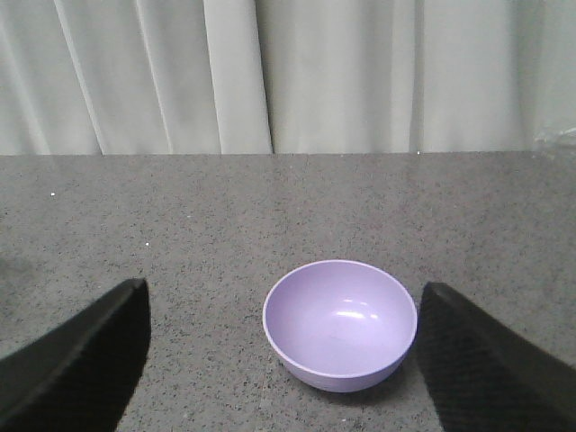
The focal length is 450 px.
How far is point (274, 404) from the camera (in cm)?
38.6
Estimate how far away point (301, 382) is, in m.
0.400
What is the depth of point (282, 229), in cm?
60.3
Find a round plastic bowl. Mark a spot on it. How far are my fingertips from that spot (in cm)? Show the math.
Where the fingertips would meet: at (287, 313), depth ≈ 12.0 cm
Round plastic bowl: at (341, 324), depth ≈ 43.3 cm
Forward = object depth - fingertip depth = 43.3 - 12.0 = 31.3 cm
Right of the fingertips ≈ 5.2 cm
Down from the fingertips ≈ 8.9 cm
Distance = √(forward² + right² + down²) = √(31.3² + 5.2² + 8.9²) = 33.0 cm
